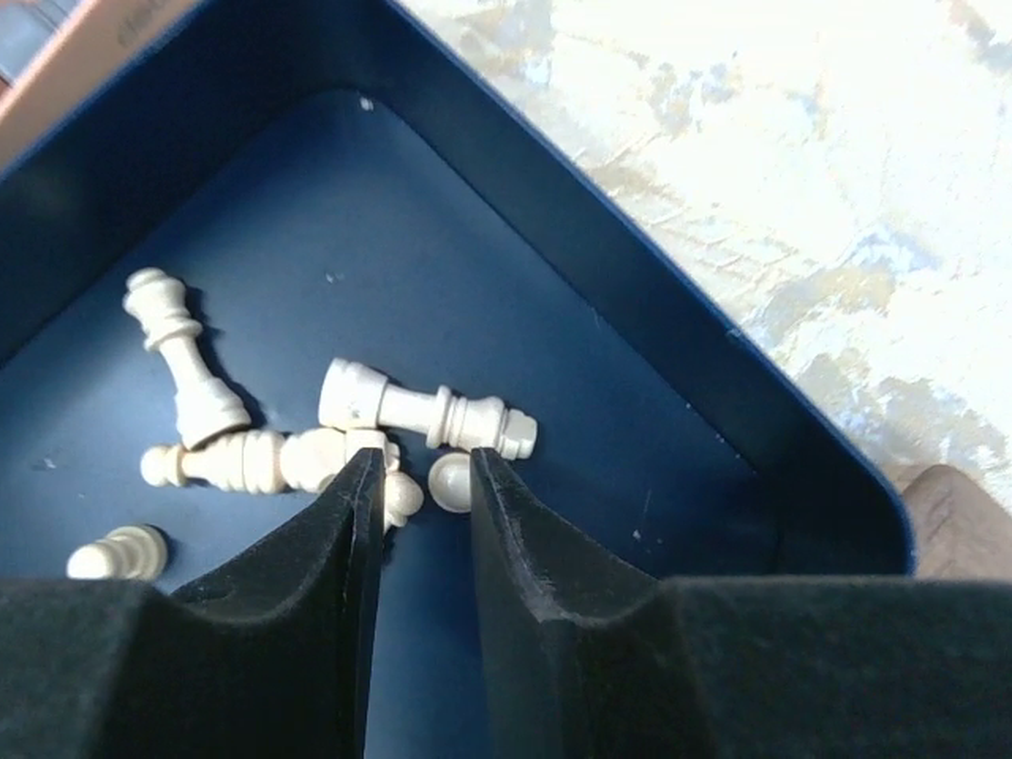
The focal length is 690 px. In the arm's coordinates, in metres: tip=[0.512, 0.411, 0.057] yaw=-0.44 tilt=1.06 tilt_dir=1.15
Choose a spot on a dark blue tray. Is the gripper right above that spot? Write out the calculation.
Dark blue tray: at (296, 165)
Where the gripper would land: (431, 467)
Error right in the picture ≈ -0.038 m
Error up in the picture ≈ 0.086 m
Picture right, in the arm's axes = (cos(yaw), sin(yaw)) = (cos(-0.44), sin(-0.44)) = (0.905, -0.426)
Picture up, in the arm's axes = (-sin(yaw), cos(yaw)) = (0.426, 0.905)
Move = error right × picture right + error up × picture up = -0.038 × (0.905, -0.426) + 0.086 × (0.426, 0.905) = (0.002, 0.094) m
Goal = tip + move = (0.512, 0.411) + (0.002, 0.094) = (0.514, 0.505) m
Distance to move = √(0.002² + 0.094²) = 0.094 m
Lined up (within 0.02 m)? 0.094 ≥ 0.02, so no
